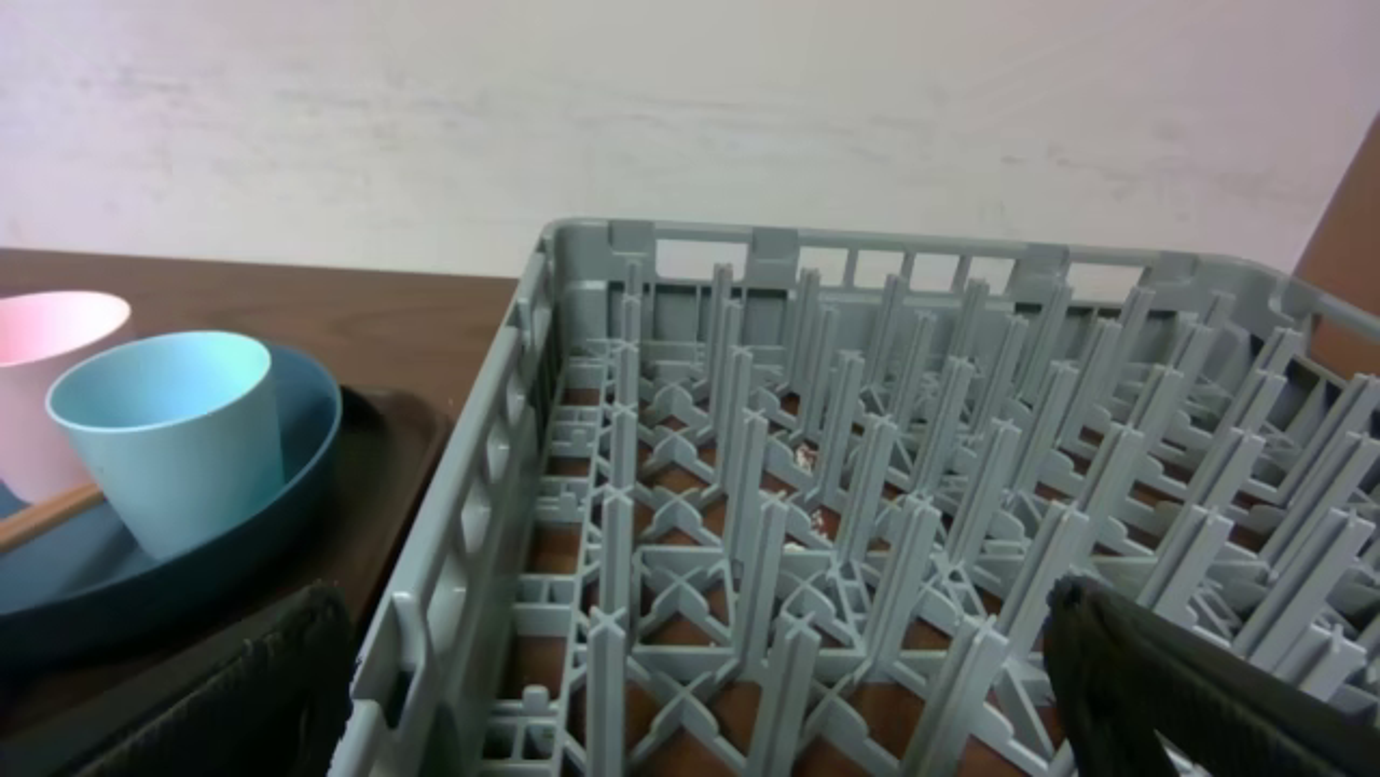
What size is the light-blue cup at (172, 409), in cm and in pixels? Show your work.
Real size ~ 9.1 cm
Opposite edges: (138, 341), (230, 525)
Size in the image = sqrt((230 - 138)**2 + (525 - 341)**2) = 206 px
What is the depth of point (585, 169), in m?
0.565
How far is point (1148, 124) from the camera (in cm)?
54.1
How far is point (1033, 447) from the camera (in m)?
0.299
